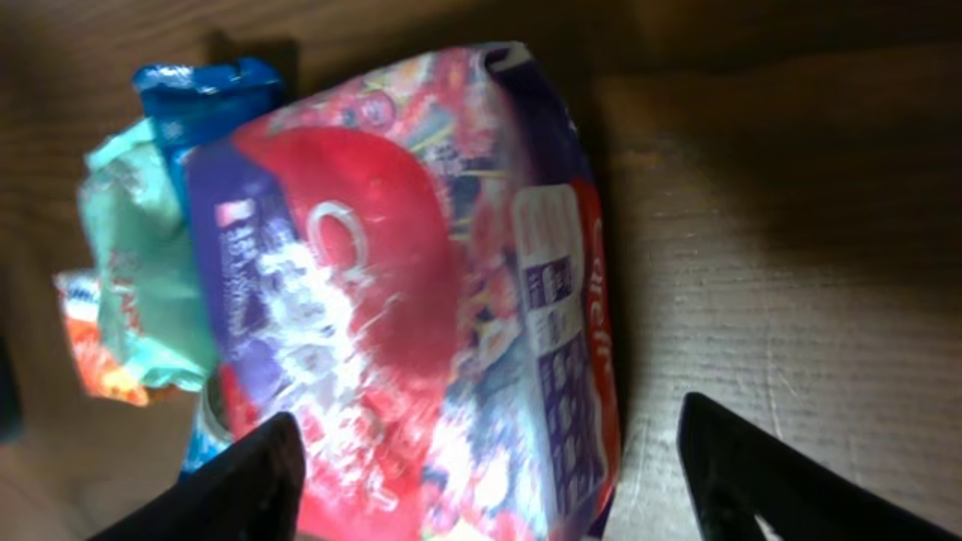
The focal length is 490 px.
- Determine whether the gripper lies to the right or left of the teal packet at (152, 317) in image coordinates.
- right
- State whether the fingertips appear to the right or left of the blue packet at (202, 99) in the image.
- right
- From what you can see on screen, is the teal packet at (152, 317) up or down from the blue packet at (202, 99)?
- down
